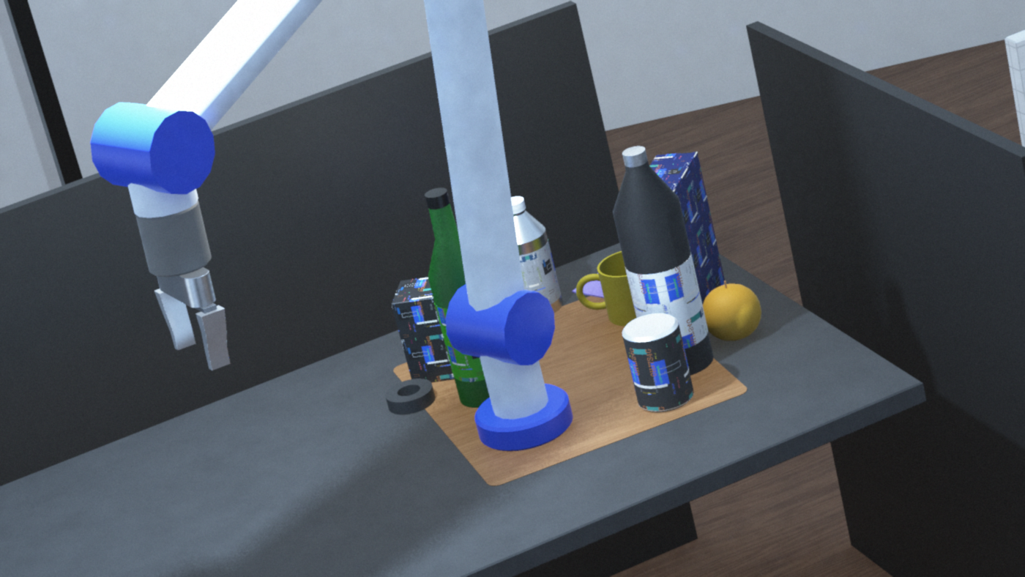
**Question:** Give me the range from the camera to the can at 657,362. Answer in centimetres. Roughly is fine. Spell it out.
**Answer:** Three hundred seventy centimetres

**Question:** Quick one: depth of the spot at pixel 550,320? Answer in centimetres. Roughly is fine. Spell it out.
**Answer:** Three hundred seventy-one centimetres

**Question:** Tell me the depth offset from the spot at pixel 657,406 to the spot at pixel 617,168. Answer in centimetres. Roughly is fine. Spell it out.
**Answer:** Two hundred forty-nine centimetres

